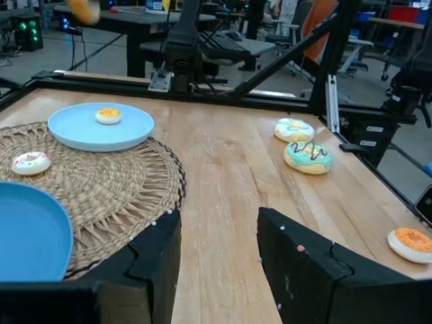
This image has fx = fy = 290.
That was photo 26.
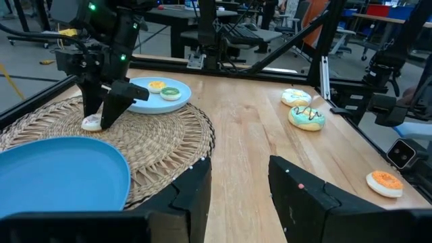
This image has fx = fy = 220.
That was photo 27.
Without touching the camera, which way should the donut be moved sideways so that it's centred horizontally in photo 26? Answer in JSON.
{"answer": "left"}
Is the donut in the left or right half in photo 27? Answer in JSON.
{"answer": "left"}
